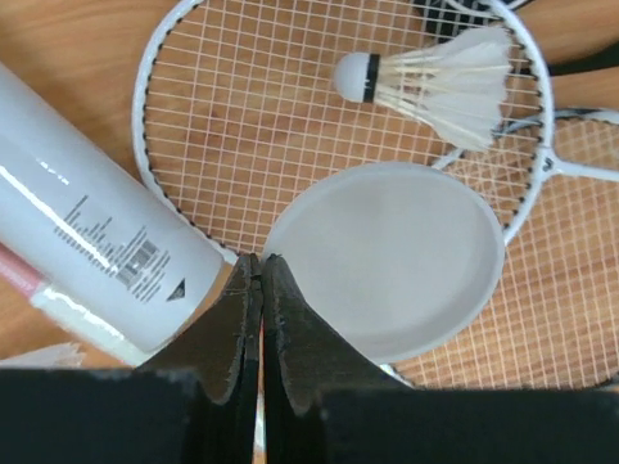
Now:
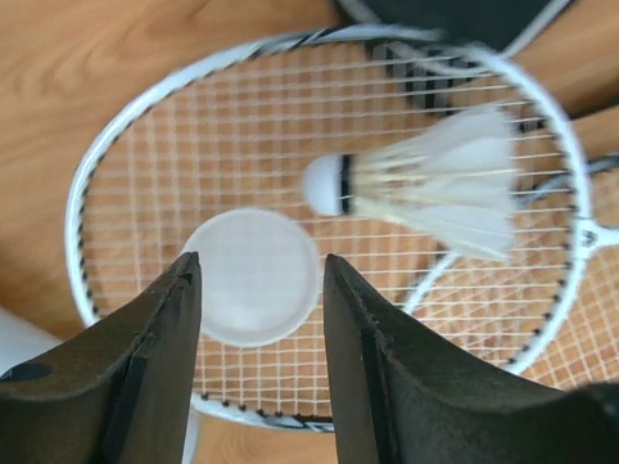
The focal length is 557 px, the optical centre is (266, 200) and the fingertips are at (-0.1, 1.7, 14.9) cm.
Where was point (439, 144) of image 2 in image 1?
[453, 47]
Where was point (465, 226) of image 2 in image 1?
[462, 111]
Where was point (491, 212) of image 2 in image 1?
[484, 99]
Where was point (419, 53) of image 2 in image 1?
out of view
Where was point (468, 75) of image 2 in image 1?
[476, 14]
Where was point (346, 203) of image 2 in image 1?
[369, 90]
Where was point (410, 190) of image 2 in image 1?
[423, 81]
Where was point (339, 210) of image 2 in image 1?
[363, 96]
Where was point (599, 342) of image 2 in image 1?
[539, 259]
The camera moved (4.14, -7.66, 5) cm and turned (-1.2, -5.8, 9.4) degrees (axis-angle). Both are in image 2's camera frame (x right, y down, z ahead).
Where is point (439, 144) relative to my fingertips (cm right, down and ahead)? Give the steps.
Match in image 1: (453, 47)
Lens distortion: small
With the camera's turn undone = (453, 47) rotated by (1.2, 5.8, -9.4) degrees = (489, -6)
Parallax in y = -6 − 144 = -150 px
Pixels from centre = -6 − 200 = -206 px
Depth = (focal length × move down − pixels from centre × move ahead) / parallax = (557 × (-7.66) − (-206) × 5) / (-150) = (-4266.62 − (-1030)) / (-150) = -3236.62 / (-150) = 21.6 cm
Right of the camera = (x − centre x) × depth / focal length = (439 − 266) × 21.6 / 557 = 6.7 cm
Down from the camera = (y − centre y) × depth / focal length = (144 − 200) × 21.6 / 557 = -2.2 cm
Offset = (right, down, depth) − fingertips = (6.7, -2.2, 21.6) − (-0.1, 1.7, 14.9) = (6.8, -3.9, 6.7) cm
Between the fingers? no
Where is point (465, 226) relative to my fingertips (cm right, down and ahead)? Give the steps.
Match in image 1: (462, 111)
Lens distortion: small
With the camera's turn undone = (462, 111) rotated by (1.2, 5.8, -9.4) degrees = (509, 58)
Parallax in y = 58 − 226 = -168 px
Pixels from centre = 58 − 200 = -142 px
Depth = (focal length × move down − pixels from centre × move ahead) / parallax = (557 × (-7.66) − (-142) × 5) / (-168) = (-4266.62 − (-710)) / (-168) = -3556.62 / (-168) = 21.2 cm
Right of the camera = (x − centre x) × depth / focal length = (465 − 266) × 21.2 / 557 = 7.6 cm
Down from the camera = (y − centre y) × depth / focal length = (226 − 200) × 21.2 / 557 = 1.0 cm
Offset = (right, down, depth) − fingertips = (7.6, 1.0, 21.2) − (-0.1, 1.7, 14.9) = (7.7, -0.7, 6.3) cm
Between the fingers? no
